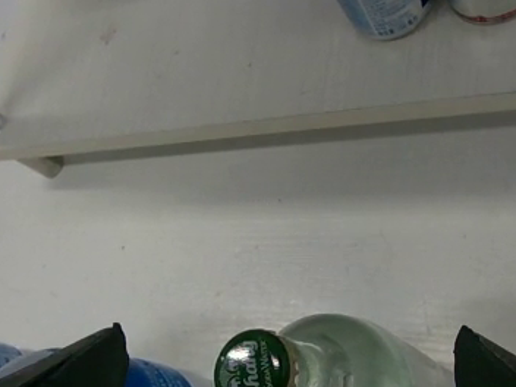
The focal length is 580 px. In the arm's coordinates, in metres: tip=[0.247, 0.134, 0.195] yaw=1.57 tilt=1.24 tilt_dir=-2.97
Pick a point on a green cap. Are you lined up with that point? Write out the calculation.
Green cap: pixel (252, 367)
Going straight down, the gripper lands at: (386, 381)
Error right in the picture: about -0.024 m
Error up in the picture: about -0.001 m
Picture right, in the arm's axes = (cos(yaw), sin(yaw)) = (cos(1.57), sin(1.57)) = (0.001, 1.000)
Picture up, in the arm's axes = (-sin(yaw), cos(yaw)) = (-1.000, 0.001)
Move = error right * picture right + error up * picture up = -0.024 * (0.001, 1.000) + (-0.001) * (-1.000, 0.001) = (0.001, -0.024) m
Target = tip + move = (0.247, 0.134) + (0.001, -0.024) = (0.248, 0.110) m
Length of the move = sqrt(0.001^2 + (-0.024)^2) = 0.024 m
Lined up (within 0.02 m)? 0.024 >= 0.02, so no
